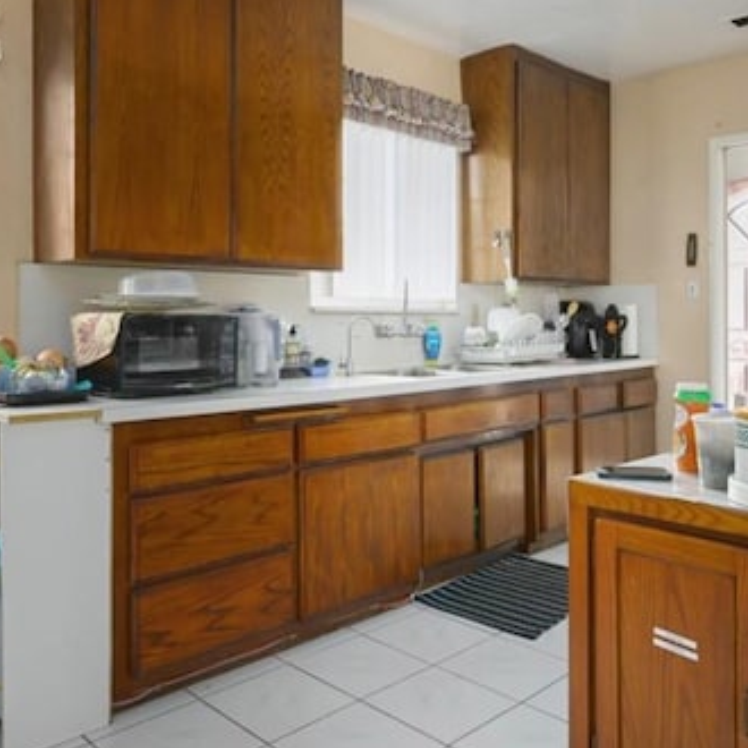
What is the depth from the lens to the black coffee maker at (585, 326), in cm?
475.0
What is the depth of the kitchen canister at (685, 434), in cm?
167.0
